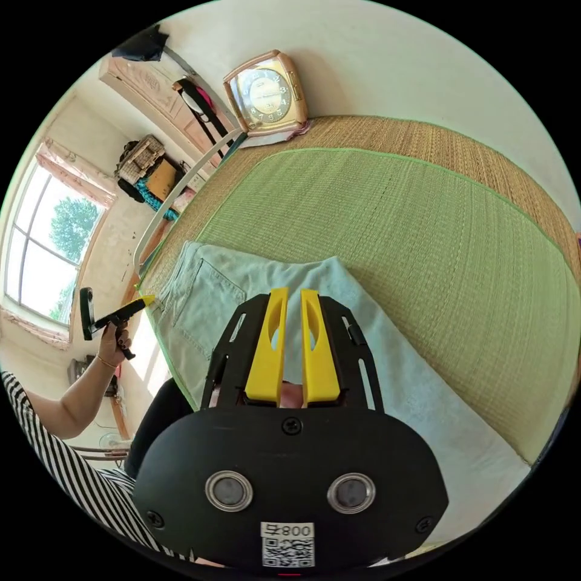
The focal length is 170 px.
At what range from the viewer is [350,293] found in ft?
0.665

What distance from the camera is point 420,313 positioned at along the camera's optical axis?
0.181 metres

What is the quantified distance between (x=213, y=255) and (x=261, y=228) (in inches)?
4.47

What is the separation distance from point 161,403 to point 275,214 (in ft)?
1.588

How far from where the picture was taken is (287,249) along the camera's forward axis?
0.965ft

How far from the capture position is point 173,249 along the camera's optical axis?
486 mm

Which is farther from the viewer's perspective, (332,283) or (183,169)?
(183,169)

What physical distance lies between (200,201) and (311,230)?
505 mm

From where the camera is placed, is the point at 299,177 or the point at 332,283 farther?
the point at 299,177

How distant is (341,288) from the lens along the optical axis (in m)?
0.208

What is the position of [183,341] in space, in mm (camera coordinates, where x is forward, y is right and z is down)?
(306, -226, 95)

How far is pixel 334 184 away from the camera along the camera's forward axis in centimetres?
29.3

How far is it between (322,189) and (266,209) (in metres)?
0.131

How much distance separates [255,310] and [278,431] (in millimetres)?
64

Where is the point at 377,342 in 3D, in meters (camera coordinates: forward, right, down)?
(0.179, 0.100, 0.053)

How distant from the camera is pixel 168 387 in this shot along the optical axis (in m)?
0.299

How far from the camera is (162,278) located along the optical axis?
45.7cm

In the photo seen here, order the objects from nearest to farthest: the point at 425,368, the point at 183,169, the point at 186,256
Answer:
the point at 425,368, the point at 186,256, the point at 183,169

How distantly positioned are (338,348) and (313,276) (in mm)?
161

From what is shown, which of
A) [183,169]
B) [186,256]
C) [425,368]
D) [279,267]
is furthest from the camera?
[183,169]

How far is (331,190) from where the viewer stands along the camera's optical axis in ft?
0.956

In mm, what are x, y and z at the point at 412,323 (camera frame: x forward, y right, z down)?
(183, 153, 35)

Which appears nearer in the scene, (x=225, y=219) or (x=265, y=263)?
(x=265, y=263)
